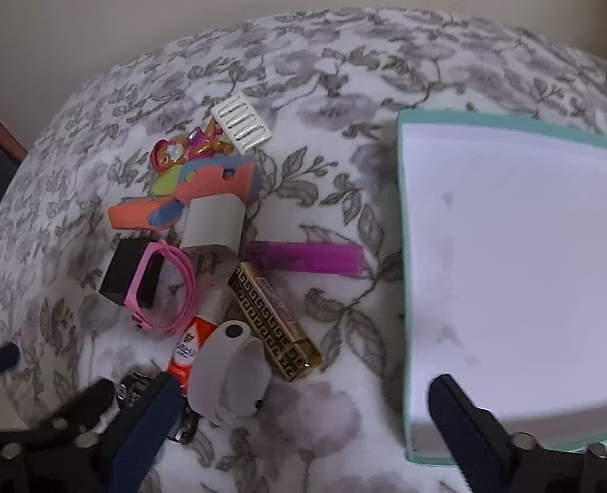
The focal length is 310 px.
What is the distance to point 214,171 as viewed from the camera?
0.240 m

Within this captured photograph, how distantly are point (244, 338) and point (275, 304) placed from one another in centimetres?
3.4

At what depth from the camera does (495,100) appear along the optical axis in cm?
24.0

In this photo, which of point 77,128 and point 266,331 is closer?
point 266,331

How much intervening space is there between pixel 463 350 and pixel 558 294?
8.2cm

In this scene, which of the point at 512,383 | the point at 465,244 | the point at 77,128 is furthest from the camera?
the point at 77,128

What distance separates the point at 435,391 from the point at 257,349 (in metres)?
0.108

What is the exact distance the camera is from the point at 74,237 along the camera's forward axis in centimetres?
29.8

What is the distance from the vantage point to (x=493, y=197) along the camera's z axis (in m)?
0.196

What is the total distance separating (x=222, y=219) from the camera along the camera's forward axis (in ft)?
0.697

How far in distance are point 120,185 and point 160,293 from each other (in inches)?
6.62

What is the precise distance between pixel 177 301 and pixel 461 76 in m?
0.349

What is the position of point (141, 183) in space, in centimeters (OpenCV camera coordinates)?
(-17.4, -7.3, 30.1)

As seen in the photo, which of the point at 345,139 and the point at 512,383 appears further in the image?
the point at 345,139

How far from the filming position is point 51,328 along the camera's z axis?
0.815 feet

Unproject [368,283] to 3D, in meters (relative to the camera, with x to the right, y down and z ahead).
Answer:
(0.041, 0.023, 0.194)

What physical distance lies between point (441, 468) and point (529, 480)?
0.117 metres

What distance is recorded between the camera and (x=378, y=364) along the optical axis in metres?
0.169

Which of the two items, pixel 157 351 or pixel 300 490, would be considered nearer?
pixel 300 490

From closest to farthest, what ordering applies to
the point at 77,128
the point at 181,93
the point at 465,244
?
the point at 465,244
the point at 181,93
the point at 77,128

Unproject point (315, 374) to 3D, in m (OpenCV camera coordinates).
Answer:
(0.007, 0.076, 0.175)

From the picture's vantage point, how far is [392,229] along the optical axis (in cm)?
20.6

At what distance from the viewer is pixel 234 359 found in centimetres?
15.3
